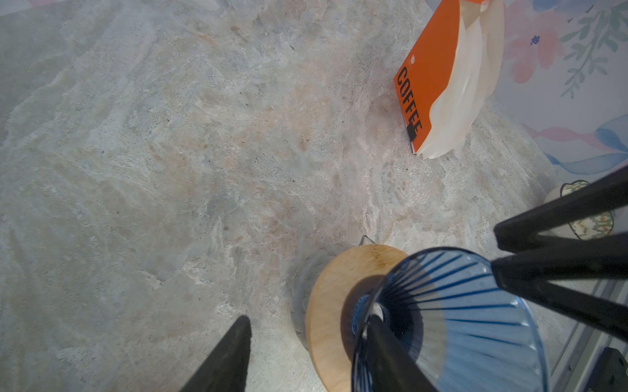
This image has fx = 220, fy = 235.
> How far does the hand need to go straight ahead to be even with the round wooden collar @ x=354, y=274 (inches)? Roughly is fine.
Approx. 2 in
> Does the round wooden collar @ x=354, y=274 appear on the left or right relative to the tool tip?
Right
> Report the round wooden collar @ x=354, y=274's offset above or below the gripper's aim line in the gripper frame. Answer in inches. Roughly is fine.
1 in down
